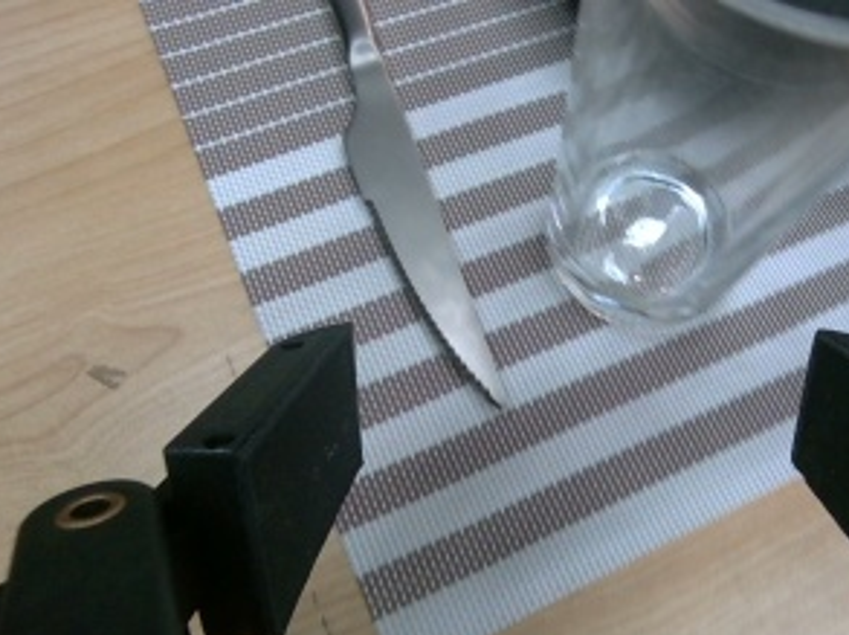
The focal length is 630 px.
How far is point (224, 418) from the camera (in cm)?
7.3
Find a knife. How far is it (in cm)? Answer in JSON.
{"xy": [415, 204], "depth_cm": 18.6}
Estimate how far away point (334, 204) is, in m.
0.19
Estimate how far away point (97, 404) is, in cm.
16.6
